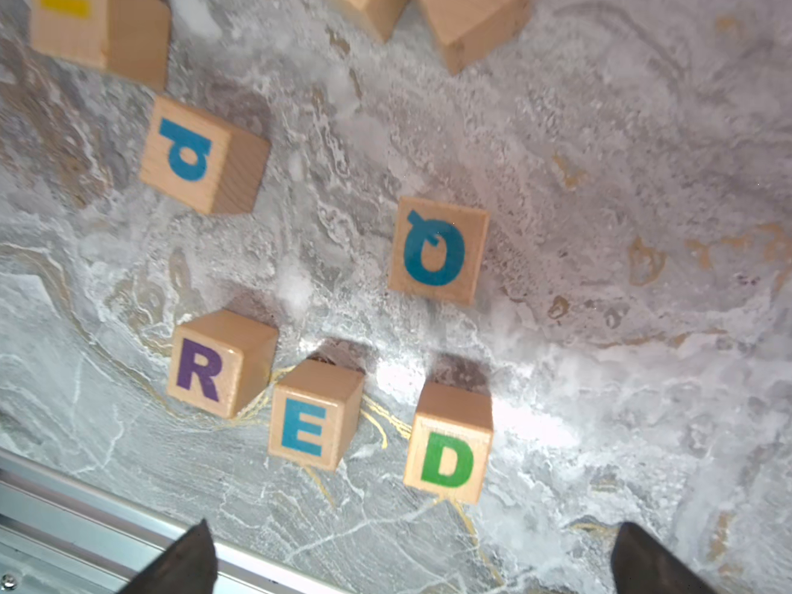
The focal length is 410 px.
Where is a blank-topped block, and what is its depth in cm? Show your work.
Pixel: (449, 445)
Edges: (411, 433), (490, 451)
Apparent size = sqrt((490 - 411)**2 + (451 - 433)**2) = 81 px
True size ~ 2.9 cm
Distance from the camera = focal length * true size / apparent size = 410 * 2.9 / 81 = 14.7 cm
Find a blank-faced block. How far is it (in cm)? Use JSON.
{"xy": [224, 347], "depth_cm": 15.6}
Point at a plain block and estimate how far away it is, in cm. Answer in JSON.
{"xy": [317, 400], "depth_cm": 15.5}
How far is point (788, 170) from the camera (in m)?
0.14
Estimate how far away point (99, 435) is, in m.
0.21
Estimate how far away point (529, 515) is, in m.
0.18
